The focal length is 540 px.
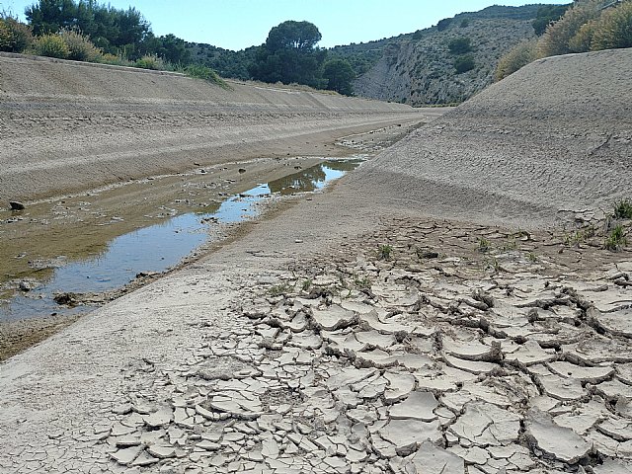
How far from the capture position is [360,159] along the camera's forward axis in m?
26.7

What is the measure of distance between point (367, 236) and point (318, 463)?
6.67 meters

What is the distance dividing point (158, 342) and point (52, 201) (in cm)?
1063

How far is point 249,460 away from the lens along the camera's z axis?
3.75 metres

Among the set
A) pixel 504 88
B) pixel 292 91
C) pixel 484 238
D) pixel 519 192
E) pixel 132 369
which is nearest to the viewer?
pixel 132 369

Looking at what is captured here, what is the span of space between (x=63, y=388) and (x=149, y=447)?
1.36 m

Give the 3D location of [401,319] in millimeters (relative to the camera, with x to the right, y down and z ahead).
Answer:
(943, 911, 5926)

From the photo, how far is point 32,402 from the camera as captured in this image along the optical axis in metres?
4.54

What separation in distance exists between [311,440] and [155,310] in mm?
3287

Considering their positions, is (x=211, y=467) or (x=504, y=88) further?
(x=504, y=88)

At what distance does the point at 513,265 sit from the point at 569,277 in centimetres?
93

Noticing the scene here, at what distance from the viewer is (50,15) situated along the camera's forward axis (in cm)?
4175

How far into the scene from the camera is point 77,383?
4.81 metres

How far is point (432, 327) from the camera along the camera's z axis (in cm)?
568

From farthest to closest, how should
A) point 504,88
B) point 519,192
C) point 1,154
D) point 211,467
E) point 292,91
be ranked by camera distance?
point 292,91 → point 504,88 → point 1,154 → point 519,192 → point 211,467

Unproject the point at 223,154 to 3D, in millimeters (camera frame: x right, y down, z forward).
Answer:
(-4203, -3754, 24422)

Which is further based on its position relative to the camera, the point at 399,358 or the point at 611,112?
the point at 611,112

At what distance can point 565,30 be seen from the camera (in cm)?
2559

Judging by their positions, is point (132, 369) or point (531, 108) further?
point (531, 108)

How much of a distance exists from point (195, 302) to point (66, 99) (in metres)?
16.1

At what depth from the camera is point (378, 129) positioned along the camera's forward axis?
46844mm

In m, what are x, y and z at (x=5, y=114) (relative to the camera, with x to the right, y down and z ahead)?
(-9.62, -3.81, 16.62)

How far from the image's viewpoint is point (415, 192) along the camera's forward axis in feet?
46.5
